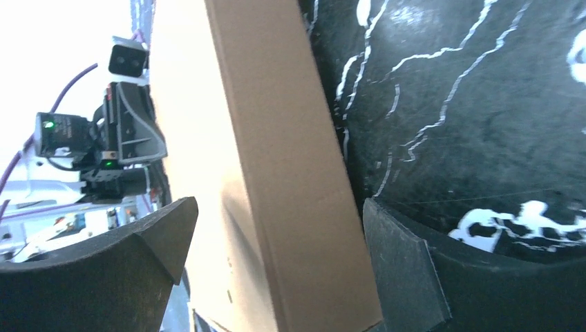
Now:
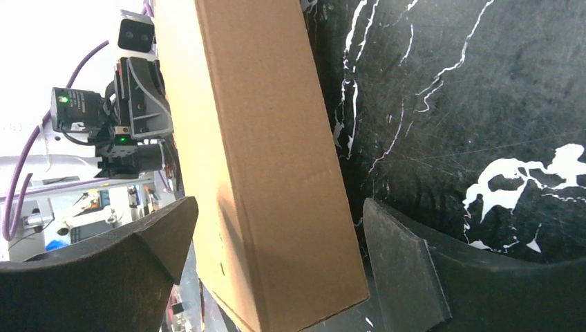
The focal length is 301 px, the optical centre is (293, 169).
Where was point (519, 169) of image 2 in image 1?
[493, 218]
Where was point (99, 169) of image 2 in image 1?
[81, 195]
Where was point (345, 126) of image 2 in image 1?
hidden
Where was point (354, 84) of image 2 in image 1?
[345, 130]
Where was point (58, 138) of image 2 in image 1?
[40, 163]
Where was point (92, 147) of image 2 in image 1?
[77, 172]
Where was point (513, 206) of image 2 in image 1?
[489, 251]
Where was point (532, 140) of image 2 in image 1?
[503, 194]
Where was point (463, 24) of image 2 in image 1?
[441, 89]
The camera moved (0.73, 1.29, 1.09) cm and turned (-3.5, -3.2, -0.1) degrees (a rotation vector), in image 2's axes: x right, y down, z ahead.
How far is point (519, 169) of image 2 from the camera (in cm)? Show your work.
In image 1: (493, 218)
Lens distortion: small
Corrected for the turn = (493, 218) rotated by (3.5, 3.2, 0.1) degrees = (516, 201)
Disparity in y = 201 - 169 = 32 px
Pixels from centre = 201 - 169 = 32 px
Depth = (focal length * move down - pixels from centre * move ahead) / disparity = (301 * 1.29 - 32 * 1.09) / 32 = (388.29 - 34.88) / 32 = 353.41 / 32 = 11.0 cm
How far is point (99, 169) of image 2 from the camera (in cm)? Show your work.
In image 1: (81, 195)
Lens distortion: small
Corrected for the turn = (81, 195) rotated by (3.5, 3.2, 0.1) degrees = (106, 176)
Disparity in x = 106 - 99 = 7 px, too small to triangulate
Estimated depth: about 57.9 cm
